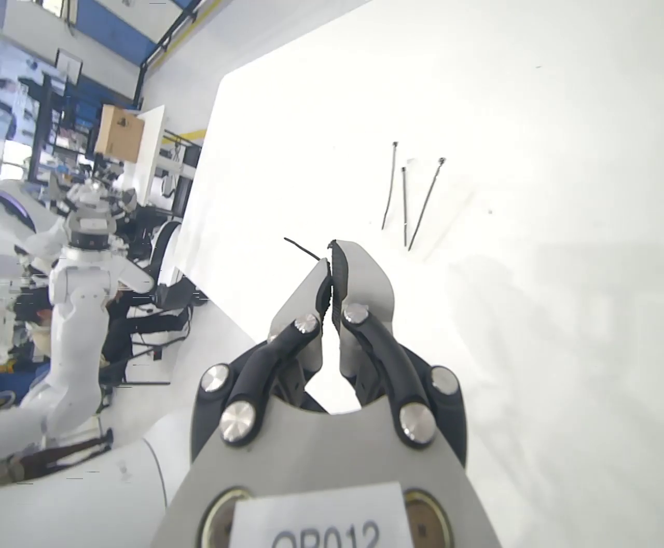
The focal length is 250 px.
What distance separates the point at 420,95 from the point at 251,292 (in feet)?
1.333

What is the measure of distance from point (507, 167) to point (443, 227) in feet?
0.249

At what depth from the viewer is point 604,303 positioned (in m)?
0.173

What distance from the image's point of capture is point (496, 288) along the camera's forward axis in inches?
8.46

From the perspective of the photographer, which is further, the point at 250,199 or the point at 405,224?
the point at 250,199

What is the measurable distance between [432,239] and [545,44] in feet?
0.648

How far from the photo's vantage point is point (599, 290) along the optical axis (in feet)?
0.576

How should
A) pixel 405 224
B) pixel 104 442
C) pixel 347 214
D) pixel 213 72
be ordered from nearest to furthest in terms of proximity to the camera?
pixel 405 224 < pixel 347 214 < pixel 213 72 < pixel 104 442

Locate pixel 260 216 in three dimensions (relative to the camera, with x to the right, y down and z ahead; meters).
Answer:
(-0.150, -0.088, 0.465)

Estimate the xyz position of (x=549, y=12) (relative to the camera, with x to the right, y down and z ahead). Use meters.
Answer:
(0.194, -0.226, 0.211)

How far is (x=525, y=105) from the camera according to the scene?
8.59 inches

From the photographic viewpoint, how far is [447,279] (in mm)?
241

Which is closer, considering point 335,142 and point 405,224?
point 405,224

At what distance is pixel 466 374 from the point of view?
0.714 ft

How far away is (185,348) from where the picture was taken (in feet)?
7.179

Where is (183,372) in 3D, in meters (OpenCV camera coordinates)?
(-1.445, 1.057, 2.179)

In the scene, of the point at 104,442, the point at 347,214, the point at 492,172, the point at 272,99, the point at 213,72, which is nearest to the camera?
the point at 492,172

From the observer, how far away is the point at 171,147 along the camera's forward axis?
7.649 ft

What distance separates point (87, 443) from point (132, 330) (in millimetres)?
3408

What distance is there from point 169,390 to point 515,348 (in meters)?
3.102

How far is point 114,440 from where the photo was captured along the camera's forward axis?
3.551 m

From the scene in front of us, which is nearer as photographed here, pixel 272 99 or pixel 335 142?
pixel 335 142

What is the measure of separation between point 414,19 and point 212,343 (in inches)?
85.27
